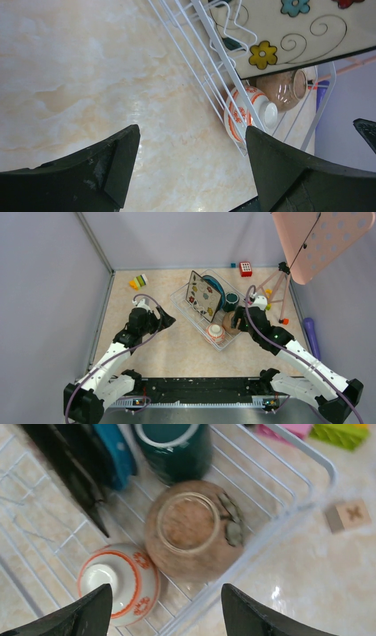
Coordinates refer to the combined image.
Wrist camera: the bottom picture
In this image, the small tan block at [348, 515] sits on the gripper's right.
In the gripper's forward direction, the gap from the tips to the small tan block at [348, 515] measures 5.1 inches.
